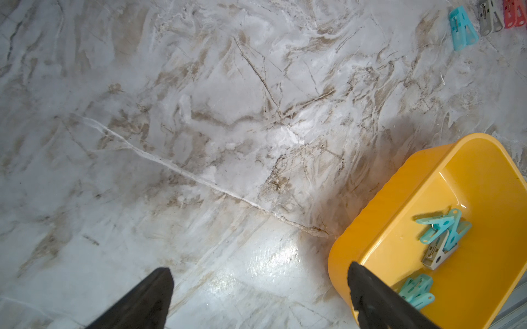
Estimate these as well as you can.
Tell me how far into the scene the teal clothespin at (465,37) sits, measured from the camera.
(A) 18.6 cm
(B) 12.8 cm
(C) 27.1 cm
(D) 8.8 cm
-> C
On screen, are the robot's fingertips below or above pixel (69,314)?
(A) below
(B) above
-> B
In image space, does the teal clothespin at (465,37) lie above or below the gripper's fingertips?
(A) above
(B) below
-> A
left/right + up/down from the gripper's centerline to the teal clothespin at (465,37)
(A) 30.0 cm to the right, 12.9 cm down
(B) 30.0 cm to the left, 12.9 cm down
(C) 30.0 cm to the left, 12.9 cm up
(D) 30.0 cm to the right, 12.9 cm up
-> D
